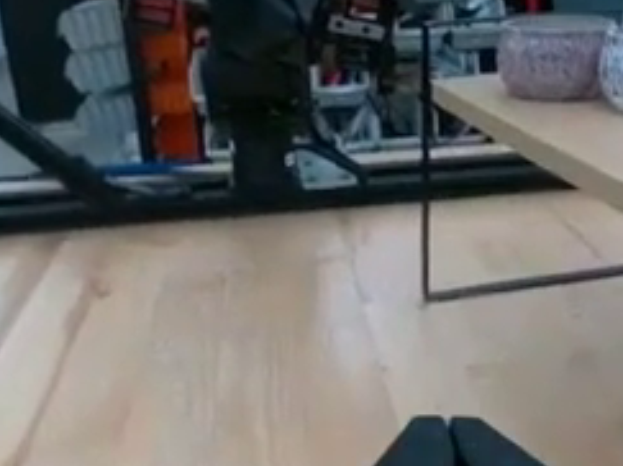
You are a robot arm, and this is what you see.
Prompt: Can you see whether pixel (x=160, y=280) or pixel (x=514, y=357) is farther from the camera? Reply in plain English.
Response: Of pixel (x=160, y=280) and pixel (x=514, y=357), the camera is farther from pixel (x=160, y=280).

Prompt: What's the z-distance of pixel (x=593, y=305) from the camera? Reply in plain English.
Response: Relative to the camera, pixel (x=593, y=305) sits at a depth of 19.7 inches.

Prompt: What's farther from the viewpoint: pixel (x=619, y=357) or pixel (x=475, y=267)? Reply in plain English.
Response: Of pixel (x=619, y=357) and pixel (x=475, y=267), the more remote from the camera is pixel (x=475, y=267).

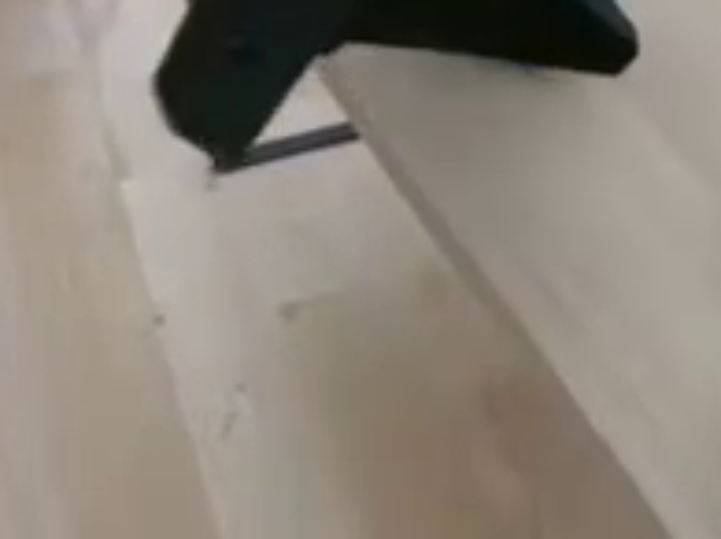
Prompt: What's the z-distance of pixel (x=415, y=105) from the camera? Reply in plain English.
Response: Relative to the camera, pixel (x=415, y=105) sits at a depth of 14.2 inches.

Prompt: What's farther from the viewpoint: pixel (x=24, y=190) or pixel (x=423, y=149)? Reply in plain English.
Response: Of pixel (x=24, y=190) and pixel (x=423, y=149), the more remote from the camera is pixel (x=24, y=190).

